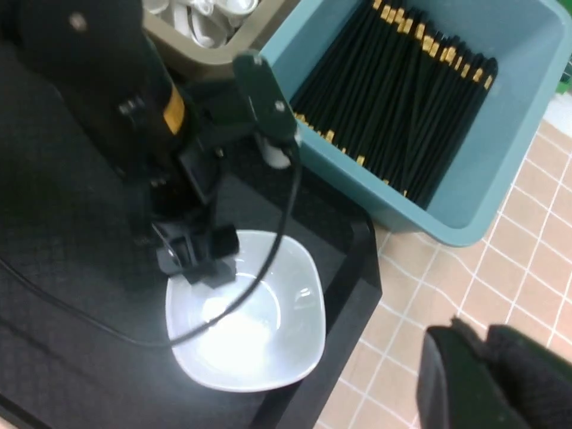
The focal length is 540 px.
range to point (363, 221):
0.498 meters
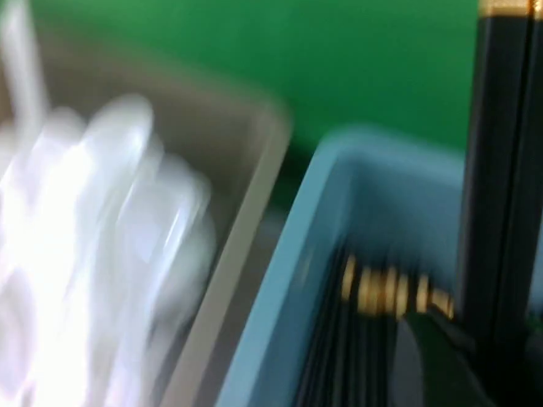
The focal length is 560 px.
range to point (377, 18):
0.320 meters
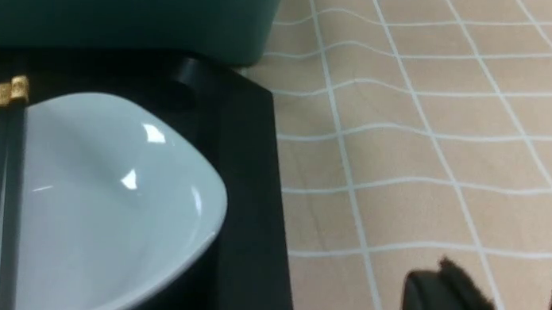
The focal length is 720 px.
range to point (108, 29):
0.391 meters
